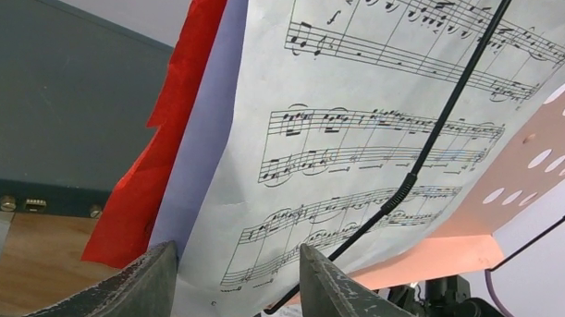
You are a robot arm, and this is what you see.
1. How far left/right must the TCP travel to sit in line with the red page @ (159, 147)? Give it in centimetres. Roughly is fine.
left: 2
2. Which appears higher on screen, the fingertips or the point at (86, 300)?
the fingertips
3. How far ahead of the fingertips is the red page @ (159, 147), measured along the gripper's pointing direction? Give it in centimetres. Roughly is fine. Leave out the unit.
1
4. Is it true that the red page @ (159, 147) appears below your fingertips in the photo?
no
